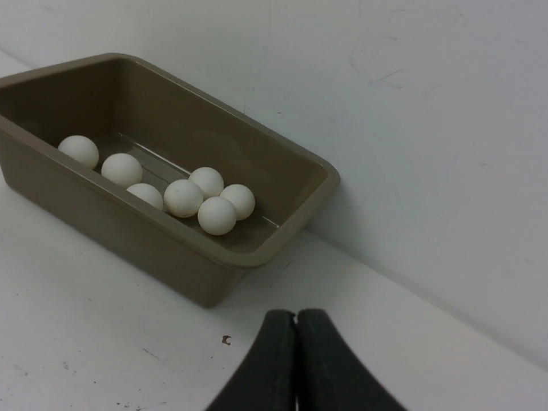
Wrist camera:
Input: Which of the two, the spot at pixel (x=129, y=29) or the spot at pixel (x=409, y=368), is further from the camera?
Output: spot at pixel (x=129, y=29)
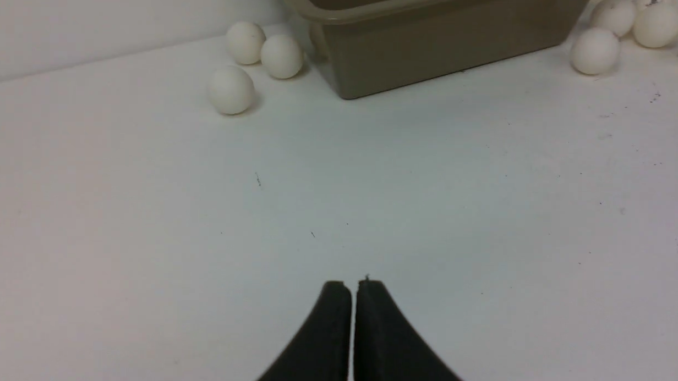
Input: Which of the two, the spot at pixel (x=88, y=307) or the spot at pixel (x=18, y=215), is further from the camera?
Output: spot at pixel (x=18, y=215)
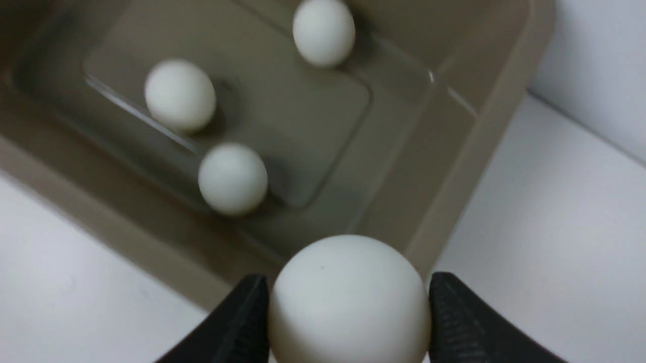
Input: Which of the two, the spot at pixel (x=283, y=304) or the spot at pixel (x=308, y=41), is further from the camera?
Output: spot at pixel (x=308, y=41)
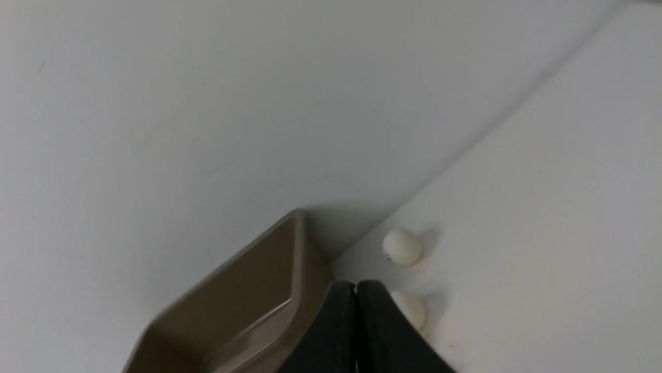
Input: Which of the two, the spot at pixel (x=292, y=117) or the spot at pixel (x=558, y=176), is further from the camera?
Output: spot at pixel (x=292, y=117)
